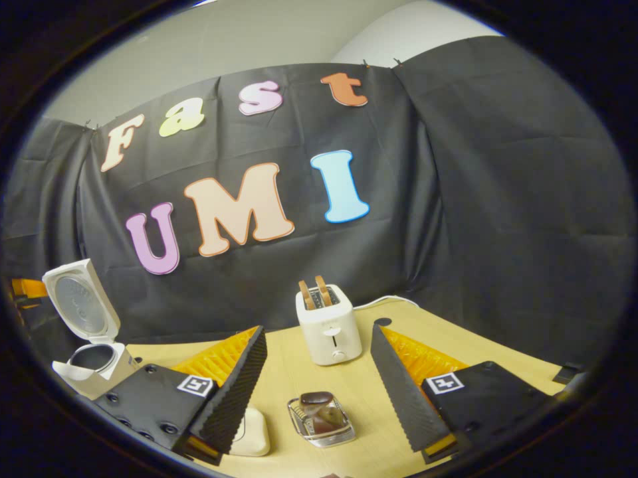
depth of pixel (x=375, y=200) = 0.77 m
pixel (x=369, y=377) vs pixel (x=386, y=177) closest = pixel (x=369, y=377)
pixel (x=210, y=117) or pixel (x=500, y=259) in front = pixel (x=500, y=259)
sensor-to-pixel (x=159, y=145) distance = 0.64 m
depth to pixel (x=468, y=266) = 0.73 m
Euclidean pixel (x=375, y=200)–pixel (x=500, y=259) = 0.56 m
